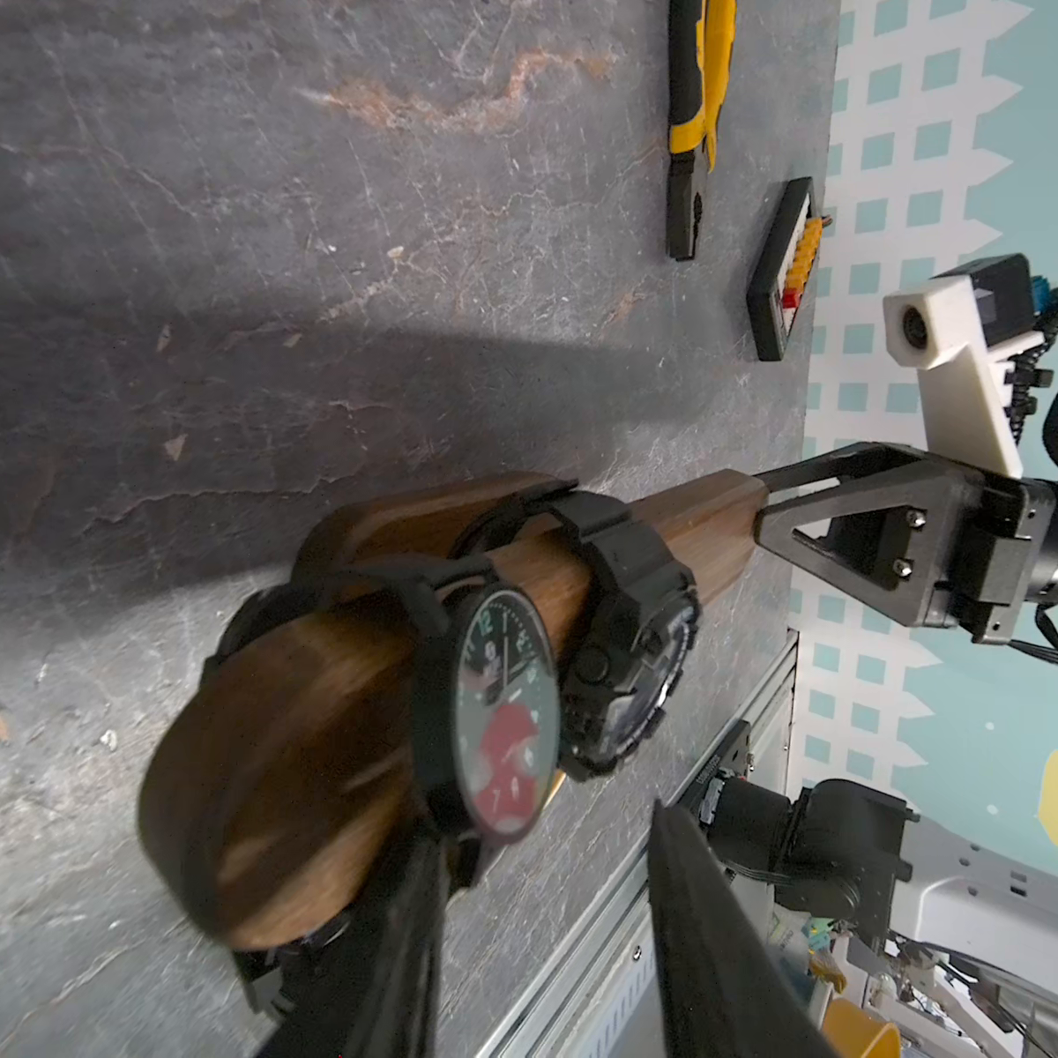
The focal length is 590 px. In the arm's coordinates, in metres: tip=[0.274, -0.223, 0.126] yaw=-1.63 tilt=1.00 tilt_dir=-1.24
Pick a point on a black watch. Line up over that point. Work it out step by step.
Black watch: pixel (624, 666)
Going straight down, the gripper lands at: (521, 835)
Offset right in the image ~ 0.045 m
Offset up in the image ~ 0.012 m
Image right, in the arm's axes = (cos(yaw), sin(yaw)) = (cos(-1.63), sin(-1.63)) = (-0.059, -0.998)
Image up, in the arm's axes = (-sin(yaw), cos(yaw)) = (0.998, -0.059)
Move = offset right * image right + offset up * image up = 0.045 * (-0.059, -0.998) + 0.012 * (0.998, -0.059) = (0.009, -0.046) m
New position = tip + move = (0.274, -0.223) + (0.009, -0.046) = (0.283, -0.269) m
Distance to move = sqrt(0.009**2 + (-0.046)**2) = 0.047 m
Lined up already (within 0.02 m)? 0.047 >= 0.02, so no
